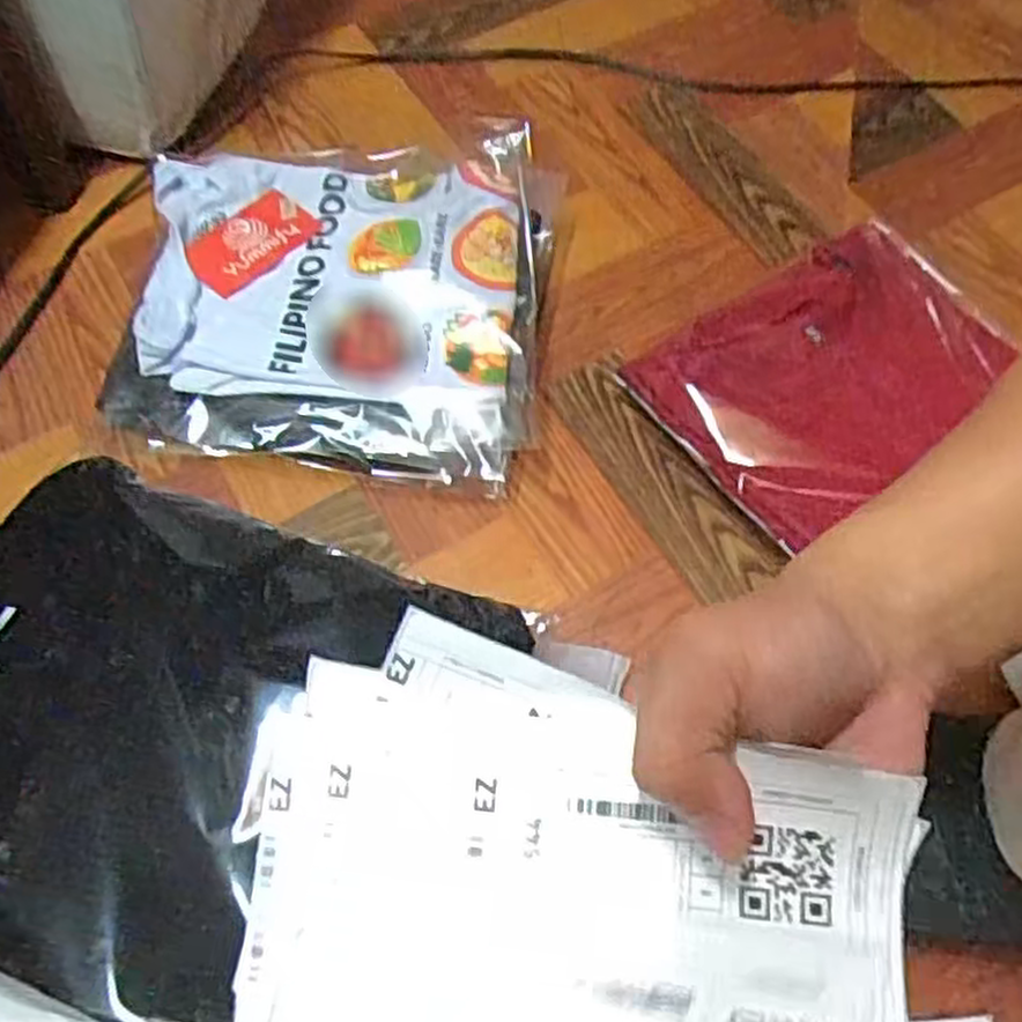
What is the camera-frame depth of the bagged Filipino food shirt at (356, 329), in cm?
60.1
